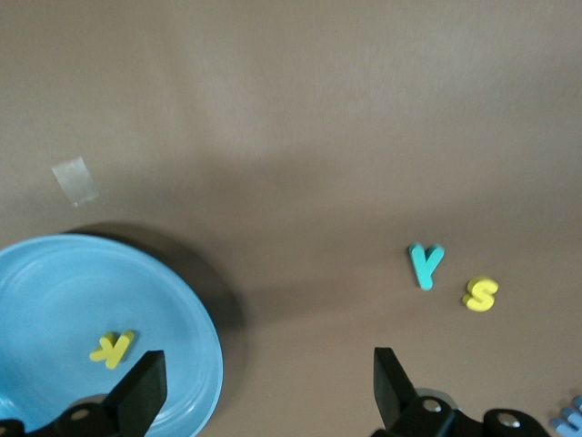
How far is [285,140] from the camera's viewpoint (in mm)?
239

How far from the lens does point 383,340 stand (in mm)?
279

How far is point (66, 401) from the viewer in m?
0.288

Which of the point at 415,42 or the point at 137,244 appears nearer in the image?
the point at 415,42

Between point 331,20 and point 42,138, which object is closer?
point 331,20

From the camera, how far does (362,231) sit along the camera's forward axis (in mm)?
255

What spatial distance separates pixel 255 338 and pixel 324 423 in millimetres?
101

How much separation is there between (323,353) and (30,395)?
0.784 ft

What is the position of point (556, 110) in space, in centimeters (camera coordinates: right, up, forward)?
(17.5, 7.4, 23.2)

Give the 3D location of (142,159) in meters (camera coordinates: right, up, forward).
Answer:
(-0.105, 0.043, 0.243)

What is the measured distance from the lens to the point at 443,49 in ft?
0.732

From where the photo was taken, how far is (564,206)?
249 millimetres

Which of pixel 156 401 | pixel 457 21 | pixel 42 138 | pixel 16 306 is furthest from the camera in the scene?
pixel 16 306

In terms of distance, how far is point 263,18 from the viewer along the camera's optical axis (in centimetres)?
21.9

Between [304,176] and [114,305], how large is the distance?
0.174 m

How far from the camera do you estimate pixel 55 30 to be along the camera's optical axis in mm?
222

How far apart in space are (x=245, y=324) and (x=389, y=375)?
16.9cm
